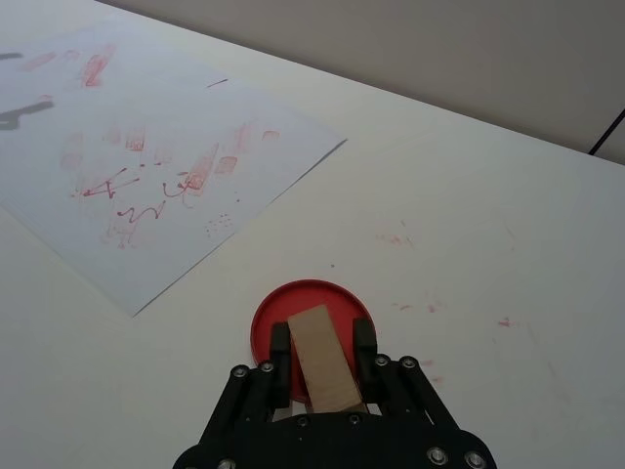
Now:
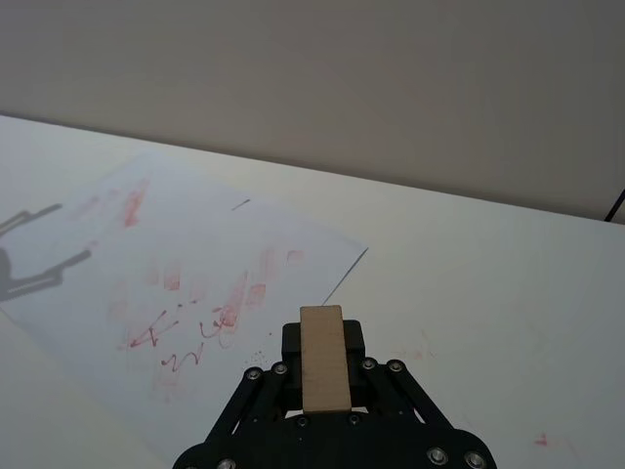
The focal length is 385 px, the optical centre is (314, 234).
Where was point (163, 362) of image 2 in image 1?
[119, 213]
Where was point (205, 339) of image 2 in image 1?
[168, 198]
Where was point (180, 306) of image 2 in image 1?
[142, 166]
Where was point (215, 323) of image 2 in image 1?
[179, 185]
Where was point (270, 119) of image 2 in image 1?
out of view
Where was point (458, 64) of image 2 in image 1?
out of view
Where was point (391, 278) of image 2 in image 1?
[368, 168]
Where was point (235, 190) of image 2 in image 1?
[213, 69]
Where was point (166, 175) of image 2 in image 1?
[137, 44]
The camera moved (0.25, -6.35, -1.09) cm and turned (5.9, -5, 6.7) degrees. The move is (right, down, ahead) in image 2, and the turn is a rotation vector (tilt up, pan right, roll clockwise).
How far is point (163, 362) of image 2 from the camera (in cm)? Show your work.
Same point in image 1: (119, 213)
Lens distortion: small
Corrected for the turn = (119, 213) rotated by (-5.9, 5, -6.7) degrees = (160, 273)
Disparity in y = 273 - 362 = -89 px
Pixels from centre = 273 - 234 = 39 px
Depth = (focal length * move down - pixels from centre * move ahead) / disparity = (385 * (-6.35) - 39 * (-1.09)) / (-89) = (-2444.75 - (-42.51)) / (-89) = -2402.24 / (-89) = 27.0 cm
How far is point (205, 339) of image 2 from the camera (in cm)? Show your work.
Same point in image 1: (168, 198)
Lens distortion: small
Corrected for the turn = (168, 198) rotated by (-5.9, 5, -6.7) degrees = (205, 253)
Disparity in y = 253 - 339 = -86 px
Pixels from centre = 253 - 234 = 19 px
Depth = (focal length * move down - pixels from centre * move ahead) / disparity = (385 * (-6.35) - 19 * (-1.09)) / (-86) = (-2444.75 - (-20.71)) / (-86) = -2424.04 / (-86) = 28.2 cm
